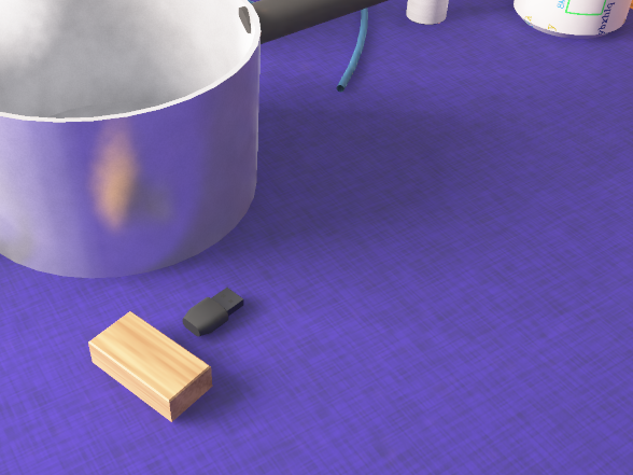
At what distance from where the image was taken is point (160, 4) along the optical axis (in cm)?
47.6

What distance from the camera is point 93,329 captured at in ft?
1.235

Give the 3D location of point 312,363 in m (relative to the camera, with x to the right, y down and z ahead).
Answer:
(-0.002, 0.058, 0.367)

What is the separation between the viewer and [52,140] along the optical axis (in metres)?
0.344

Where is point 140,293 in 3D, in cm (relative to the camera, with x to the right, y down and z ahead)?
(-8.8, 2.8, 39.6)

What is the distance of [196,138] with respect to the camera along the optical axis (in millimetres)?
372

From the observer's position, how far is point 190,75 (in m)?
0.500

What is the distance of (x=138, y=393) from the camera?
0.345 m

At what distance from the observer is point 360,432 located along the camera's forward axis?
1.115 feet

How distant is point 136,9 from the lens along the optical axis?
48.1cm

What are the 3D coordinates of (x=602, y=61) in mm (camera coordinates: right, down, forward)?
(205, -126, 593)

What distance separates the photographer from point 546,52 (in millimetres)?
601

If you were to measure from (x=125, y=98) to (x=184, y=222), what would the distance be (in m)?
0.157
